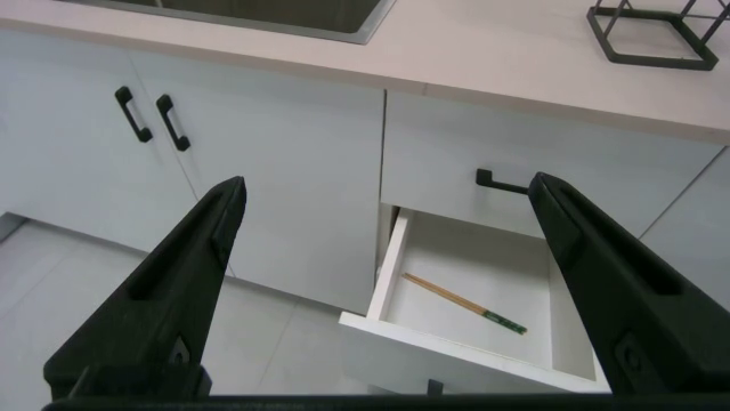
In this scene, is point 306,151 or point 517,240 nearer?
point 306,151

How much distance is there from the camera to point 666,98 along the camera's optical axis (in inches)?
16.31

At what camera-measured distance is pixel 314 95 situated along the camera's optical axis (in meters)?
0.503

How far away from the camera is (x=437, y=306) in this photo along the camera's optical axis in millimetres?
688

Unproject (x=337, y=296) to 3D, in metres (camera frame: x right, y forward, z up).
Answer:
(-0.066, 0.899, -0.202)

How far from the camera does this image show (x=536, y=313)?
68.2 centimetres

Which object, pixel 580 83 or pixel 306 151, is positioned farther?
pixel 306 151

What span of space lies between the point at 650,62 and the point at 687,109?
95 millimetres

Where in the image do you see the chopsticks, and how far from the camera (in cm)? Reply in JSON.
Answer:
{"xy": [464, 304], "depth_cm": 69.0}

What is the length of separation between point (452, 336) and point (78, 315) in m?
1.046

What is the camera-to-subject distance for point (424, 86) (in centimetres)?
43.2

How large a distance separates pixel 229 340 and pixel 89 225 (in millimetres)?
509

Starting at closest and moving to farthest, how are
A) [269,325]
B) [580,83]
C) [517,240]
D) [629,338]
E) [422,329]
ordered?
[629,338] → [580,83] → [422,329] → [517,240] → [269,325]

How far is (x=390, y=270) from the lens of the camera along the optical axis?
1.913ft

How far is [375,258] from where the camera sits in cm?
74.1

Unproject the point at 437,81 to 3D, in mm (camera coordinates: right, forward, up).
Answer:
(84, 429, 150)

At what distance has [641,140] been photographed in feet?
1.392

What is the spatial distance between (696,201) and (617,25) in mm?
271
